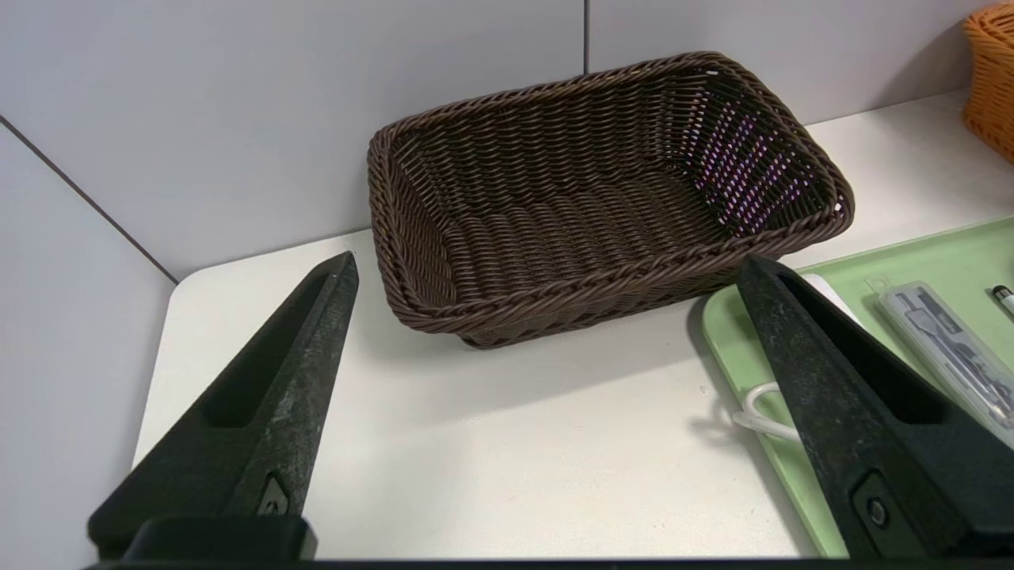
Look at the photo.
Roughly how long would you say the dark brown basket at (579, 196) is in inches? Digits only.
11.7
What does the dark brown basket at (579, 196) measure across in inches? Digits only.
7.4
